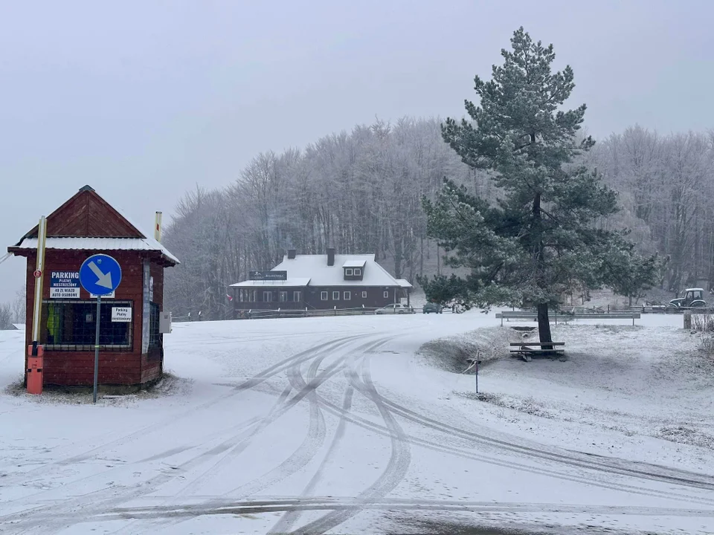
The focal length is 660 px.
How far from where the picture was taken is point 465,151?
31.5m

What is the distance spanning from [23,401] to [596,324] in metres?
37.0

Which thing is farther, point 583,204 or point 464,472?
point 583,204

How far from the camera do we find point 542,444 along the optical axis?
45.4 feet

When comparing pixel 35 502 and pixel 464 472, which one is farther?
pixel 464 472

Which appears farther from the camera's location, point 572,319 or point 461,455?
point 572,319

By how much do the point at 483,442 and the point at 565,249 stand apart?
63.8ft

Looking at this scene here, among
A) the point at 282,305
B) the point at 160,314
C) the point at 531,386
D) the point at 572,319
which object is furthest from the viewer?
the point at 282,305

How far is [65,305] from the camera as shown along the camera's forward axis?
53.8ft

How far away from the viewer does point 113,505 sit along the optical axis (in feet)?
26.1

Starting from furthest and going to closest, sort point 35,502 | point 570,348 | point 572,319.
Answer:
point 572,319 > point 570,348 > point 35,502

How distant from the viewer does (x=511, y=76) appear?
30844 millimetres

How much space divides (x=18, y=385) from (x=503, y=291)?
18.6 meters

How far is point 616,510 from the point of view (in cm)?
896

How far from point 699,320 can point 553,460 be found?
29.4 meters

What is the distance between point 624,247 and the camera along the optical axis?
29594 millimetres

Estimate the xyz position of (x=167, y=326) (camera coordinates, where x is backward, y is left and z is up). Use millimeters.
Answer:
(-18000, 5154, -1610)

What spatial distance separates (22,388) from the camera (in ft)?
52.9

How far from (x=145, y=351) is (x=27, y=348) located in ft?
8.94

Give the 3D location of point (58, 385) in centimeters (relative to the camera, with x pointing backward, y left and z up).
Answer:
(-1608, 726, -287)

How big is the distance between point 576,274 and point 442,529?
22495 mm

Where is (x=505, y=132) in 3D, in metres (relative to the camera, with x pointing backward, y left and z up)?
(-30.48, -6.84, 6.22)

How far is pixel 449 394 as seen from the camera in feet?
64.5
